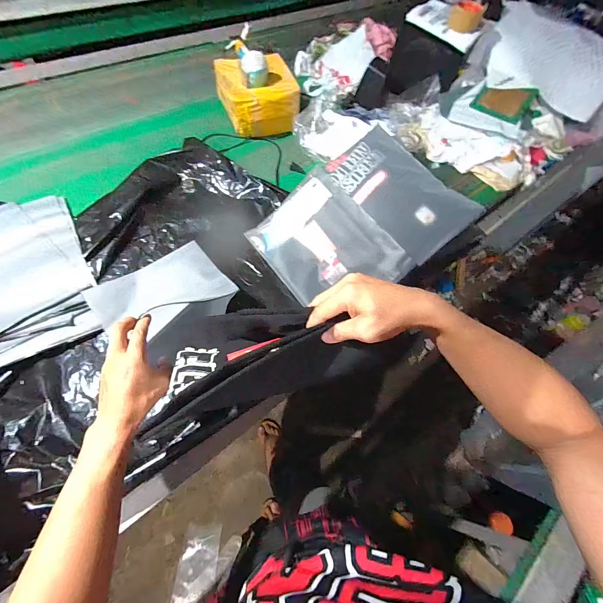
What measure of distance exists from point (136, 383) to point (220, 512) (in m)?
1.163

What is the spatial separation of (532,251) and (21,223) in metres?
2.623

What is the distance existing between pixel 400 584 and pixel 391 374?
1193 mm

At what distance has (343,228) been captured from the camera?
0.655m

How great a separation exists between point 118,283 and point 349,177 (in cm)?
57.2

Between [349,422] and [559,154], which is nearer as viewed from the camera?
[559,154]

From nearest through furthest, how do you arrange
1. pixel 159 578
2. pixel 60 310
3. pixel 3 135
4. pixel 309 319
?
1. pixel 309 319
2. pixel 60 310
3. pixel 3 135
4. pixel 159 578

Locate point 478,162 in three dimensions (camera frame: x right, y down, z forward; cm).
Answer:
(57.5, -45.1, 95.0)

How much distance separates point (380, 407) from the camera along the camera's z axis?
1.462 metres

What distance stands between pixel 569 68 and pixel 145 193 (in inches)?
58.24

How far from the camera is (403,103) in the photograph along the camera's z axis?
1047 millimetres

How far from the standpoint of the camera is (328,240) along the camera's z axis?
0.678m

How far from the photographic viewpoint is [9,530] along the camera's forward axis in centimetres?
40.2

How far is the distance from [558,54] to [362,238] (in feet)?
3.817

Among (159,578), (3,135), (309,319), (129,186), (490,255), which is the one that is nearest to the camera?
(309,319)

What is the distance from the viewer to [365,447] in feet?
4.656

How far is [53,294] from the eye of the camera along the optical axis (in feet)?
2.002

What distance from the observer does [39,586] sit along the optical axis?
0.272 metres

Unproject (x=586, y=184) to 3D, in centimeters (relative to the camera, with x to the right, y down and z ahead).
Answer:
(117.0, -48.1, 120.5)

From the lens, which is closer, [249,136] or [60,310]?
[60,310]

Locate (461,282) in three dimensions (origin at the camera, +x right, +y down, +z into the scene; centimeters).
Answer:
(98.0, -12.0, 180.0)

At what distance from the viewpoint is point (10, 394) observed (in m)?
0.532

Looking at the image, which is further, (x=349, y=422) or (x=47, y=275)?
(x=349, y=422)
